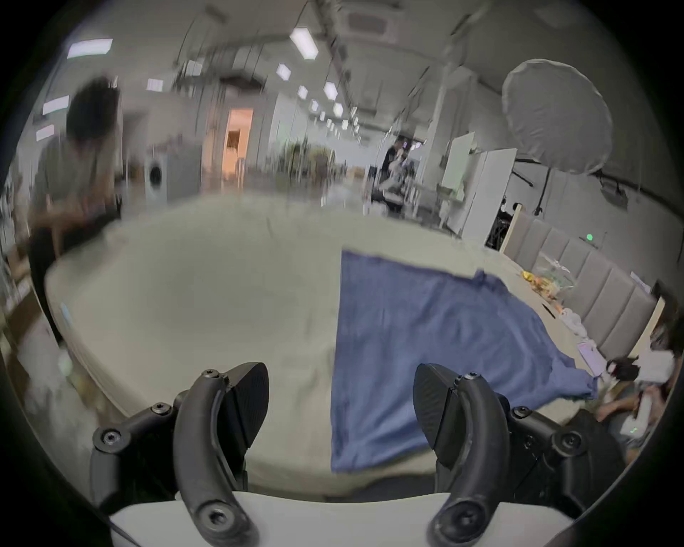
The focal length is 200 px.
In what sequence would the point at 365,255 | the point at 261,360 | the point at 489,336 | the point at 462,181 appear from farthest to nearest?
1. the point at 462,181
2. the point at 365,255
3. the point at 489,336
4. the point at 261,360

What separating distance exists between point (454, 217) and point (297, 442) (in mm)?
4646

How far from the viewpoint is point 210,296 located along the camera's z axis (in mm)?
314

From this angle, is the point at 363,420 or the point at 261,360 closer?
the point at 363,420

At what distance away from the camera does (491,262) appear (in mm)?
883

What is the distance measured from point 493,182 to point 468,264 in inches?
111.03

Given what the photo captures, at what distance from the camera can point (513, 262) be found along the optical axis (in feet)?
3.299

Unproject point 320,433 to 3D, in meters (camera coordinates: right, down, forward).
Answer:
(-0.024, 0.172, 0.174)

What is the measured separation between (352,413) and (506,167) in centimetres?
344.6

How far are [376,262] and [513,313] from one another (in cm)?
46.6

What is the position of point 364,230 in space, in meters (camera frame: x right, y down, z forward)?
(0.092, -0.181, 0.817)

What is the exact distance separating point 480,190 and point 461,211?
2.270ft

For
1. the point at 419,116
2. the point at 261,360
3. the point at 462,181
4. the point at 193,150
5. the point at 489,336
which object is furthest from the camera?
the point at 419,116

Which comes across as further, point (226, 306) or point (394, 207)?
point (394, 207)

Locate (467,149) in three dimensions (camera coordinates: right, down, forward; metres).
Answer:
(2.530, -2.525, 3.075)

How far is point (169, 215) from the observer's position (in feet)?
2.006

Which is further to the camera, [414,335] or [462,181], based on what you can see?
[462,181]

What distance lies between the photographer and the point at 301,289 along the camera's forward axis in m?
0.388

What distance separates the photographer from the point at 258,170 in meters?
5.937

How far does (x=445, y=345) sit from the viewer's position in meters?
0.324

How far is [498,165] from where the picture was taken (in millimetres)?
2239

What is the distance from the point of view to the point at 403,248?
0.726 m

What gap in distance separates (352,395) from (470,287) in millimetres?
524
